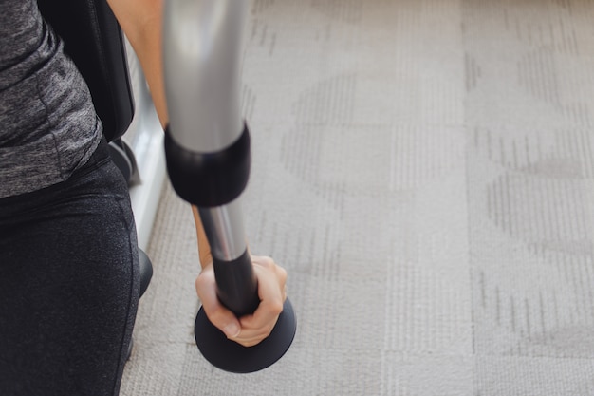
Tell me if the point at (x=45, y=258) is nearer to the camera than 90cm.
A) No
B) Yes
A
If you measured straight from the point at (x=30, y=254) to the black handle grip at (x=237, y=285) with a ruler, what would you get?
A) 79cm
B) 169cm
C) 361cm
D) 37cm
D
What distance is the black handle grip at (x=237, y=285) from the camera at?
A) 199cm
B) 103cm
B
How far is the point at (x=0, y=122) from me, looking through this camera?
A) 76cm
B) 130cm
B
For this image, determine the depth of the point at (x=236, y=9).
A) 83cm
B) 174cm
A
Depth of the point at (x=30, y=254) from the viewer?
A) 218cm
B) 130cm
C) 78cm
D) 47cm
B
